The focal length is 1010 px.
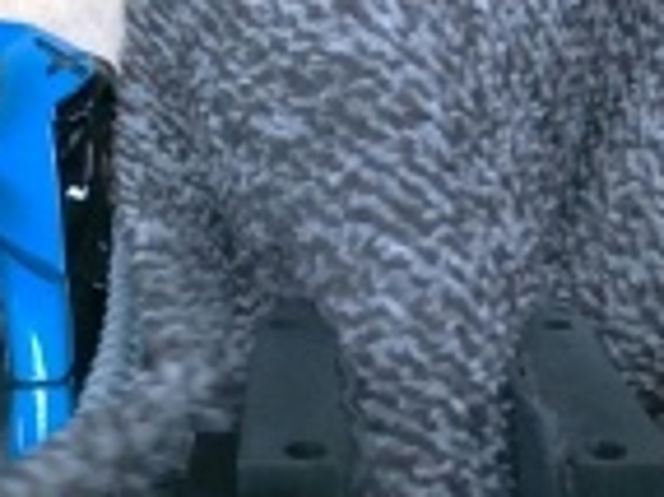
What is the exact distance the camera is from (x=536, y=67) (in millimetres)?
88

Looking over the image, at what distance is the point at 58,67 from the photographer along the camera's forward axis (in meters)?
0.13

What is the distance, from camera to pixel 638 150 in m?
0.09

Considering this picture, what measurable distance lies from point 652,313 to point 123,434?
0.04 m

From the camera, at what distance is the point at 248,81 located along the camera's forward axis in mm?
91

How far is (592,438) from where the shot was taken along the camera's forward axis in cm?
6.7

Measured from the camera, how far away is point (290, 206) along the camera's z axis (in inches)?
3.37

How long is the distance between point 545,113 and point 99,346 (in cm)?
5.2

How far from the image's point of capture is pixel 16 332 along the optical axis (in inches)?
4.28

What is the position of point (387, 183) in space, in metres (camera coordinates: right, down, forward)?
(0.004, -0.005, 0.082)

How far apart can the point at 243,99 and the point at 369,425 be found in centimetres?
3.3

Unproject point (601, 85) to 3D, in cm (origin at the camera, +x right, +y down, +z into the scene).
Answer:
(2.3, -1.4, 8.9)

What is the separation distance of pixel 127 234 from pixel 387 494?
0.04 metres

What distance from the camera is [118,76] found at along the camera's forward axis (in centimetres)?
12.8

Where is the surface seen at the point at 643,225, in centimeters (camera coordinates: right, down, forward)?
(2.6, -0.2, 8.4)

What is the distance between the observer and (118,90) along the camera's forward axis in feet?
0.41
